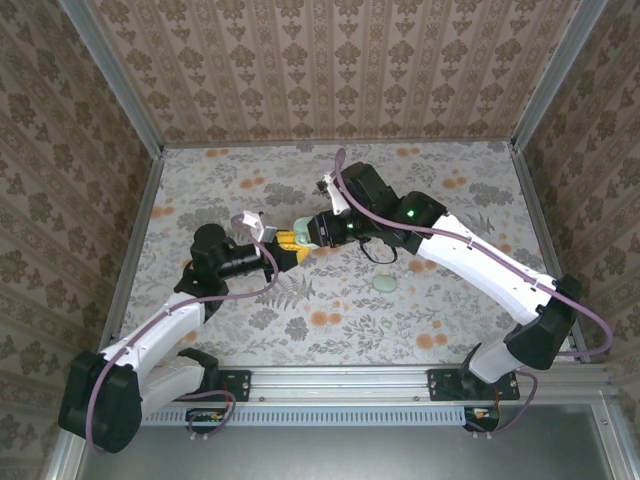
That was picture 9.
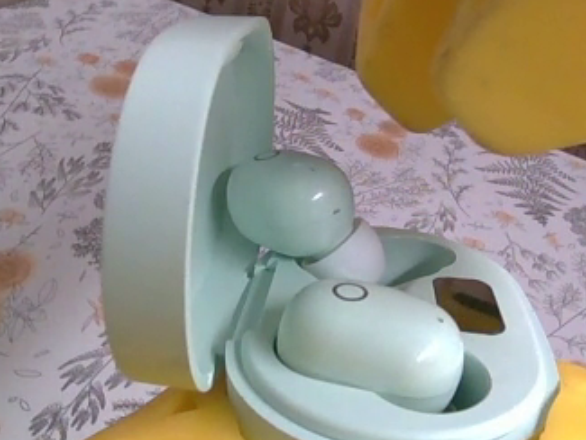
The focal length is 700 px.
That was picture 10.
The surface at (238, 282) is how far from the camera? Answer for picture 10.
The depth is 9.8 centimetres.

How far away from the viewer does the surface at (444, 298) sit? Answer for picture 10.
Its depth is about 10.2 centimetres.

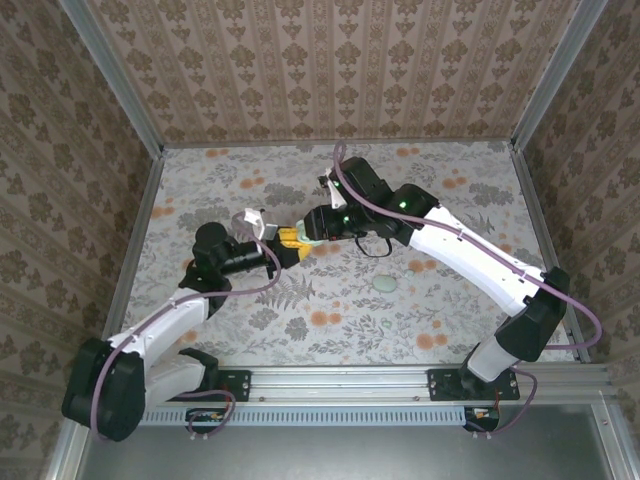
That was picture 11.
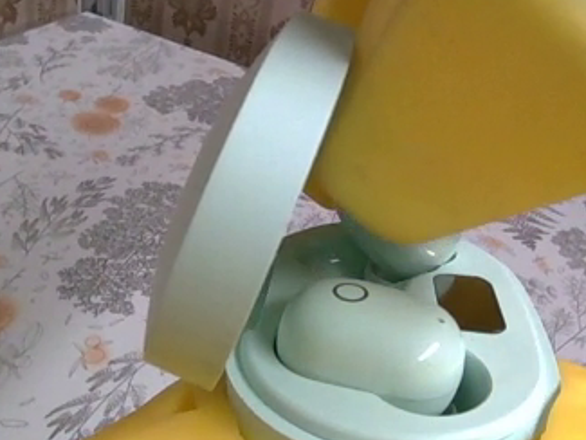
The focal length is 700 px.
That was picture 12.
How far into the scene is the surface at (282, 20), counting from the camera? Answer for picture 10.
Around 83.7 centimetres.

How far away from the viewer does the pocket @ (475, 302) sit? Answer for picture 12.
Estimated at 9.6 centimetres.

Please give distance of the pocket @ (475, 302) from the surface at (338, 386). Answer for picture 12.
My estimate is 2.9 centimetres.

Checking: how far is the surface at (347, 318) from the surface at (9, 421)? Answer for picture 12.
Straight line: 34.0 centimetres.

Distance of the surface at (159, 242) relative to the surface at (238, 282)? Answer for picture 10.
Around 2.6 centimetres.

